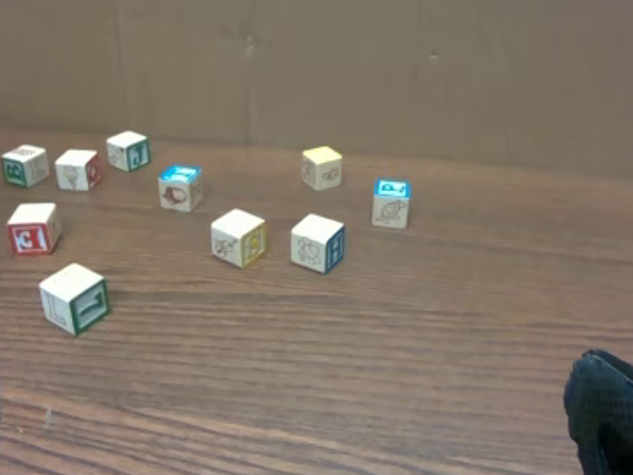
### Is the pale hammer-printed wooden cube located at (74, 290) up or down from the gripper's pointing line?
Down.

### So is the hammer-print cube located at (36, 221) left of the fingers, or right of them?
Left.

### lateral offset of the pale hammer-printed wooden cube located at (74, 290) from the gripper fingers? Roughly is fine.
142 mm left.

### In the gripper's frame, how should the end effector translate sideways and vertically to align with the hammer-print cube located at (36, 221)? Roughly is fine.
203 mm left / 151 mm down.

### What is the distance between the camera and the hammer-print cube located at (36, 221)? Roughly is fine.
442 mm.

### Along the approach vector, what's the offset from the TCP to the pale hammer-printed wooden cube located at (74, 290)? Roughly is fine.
227 mm.

